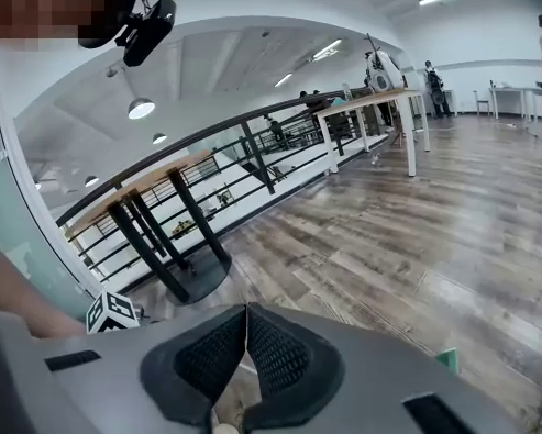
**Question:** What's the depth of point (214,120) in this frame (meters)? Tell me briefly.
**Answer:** Along the camera's viewing axis, point (214,120) is 6.157 m out.

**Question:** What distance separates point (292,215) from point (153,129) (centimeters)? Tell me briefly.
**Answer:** The actual distance between point (292,215) and point (153,129) is close to 674.6 cm.

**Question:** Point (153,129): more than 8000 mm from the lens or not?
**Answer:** no

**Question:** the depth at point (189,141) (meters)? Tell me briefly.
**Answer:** The distance from the camera to point (189,141) is 1.357 m.

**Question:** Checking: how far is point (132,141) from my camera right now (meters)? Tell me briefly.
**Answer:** From the lens, point (132,141) is about 4.756 m away.

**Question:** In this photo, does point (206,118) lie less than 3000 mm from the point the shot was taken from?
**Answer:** no

